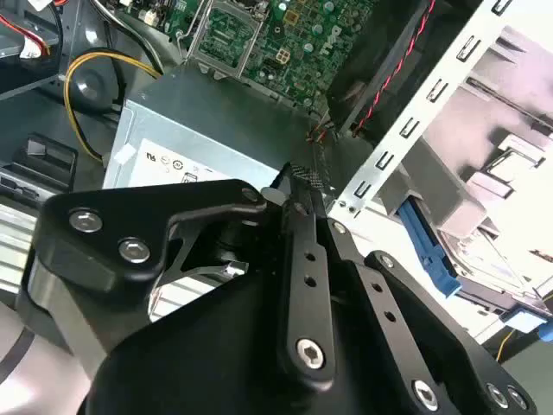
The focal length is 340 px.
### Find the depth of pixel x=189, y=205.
Its depth is about 0.094 m.

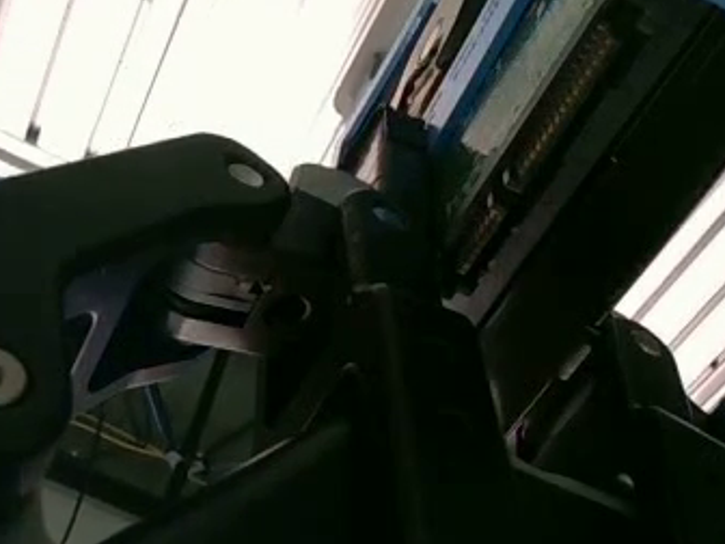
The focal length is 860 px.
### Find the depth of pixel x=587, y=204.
Its depth is about 0.117 m.

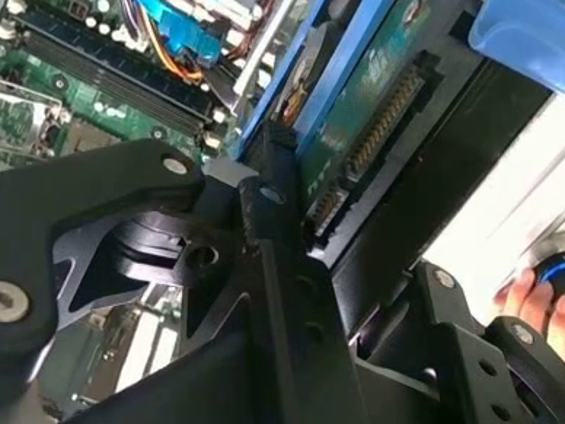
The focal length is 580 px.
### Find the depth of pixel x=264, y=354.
Its depth is about 0.077 m.

